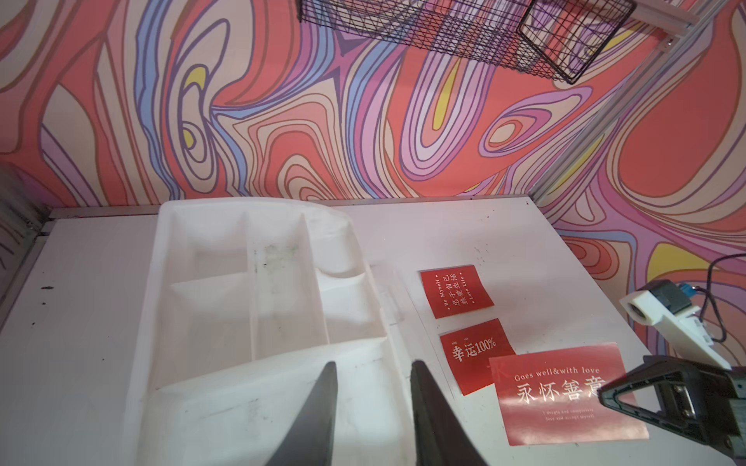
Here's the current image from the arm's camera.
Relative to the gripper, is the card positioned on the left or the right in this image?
Right

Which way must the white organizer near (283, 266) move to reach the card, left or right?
Right

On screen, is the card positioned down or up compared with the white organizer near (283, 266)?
Down

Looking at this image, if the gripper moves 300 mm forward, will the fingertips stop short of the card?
No

